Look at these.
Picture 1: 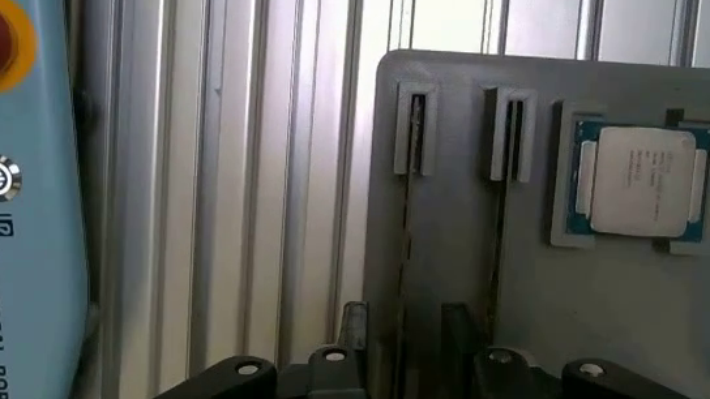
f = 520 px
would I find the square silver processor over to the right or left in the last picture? right
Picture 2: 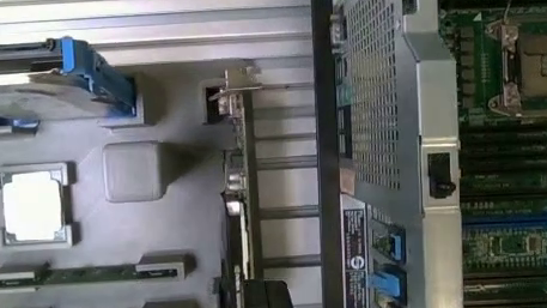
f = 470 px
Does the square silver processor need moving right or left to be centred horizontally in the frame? right
